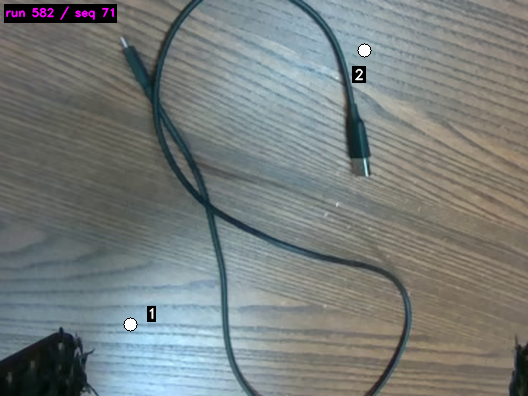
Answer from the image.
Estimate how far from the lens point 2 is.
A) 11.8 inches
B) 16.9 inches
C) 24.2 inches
A
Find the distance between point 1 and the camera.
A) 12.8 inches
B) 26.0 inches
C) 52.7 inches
A
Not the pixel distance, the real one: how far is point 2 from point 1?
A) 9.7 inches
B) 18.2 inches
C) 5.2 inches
A
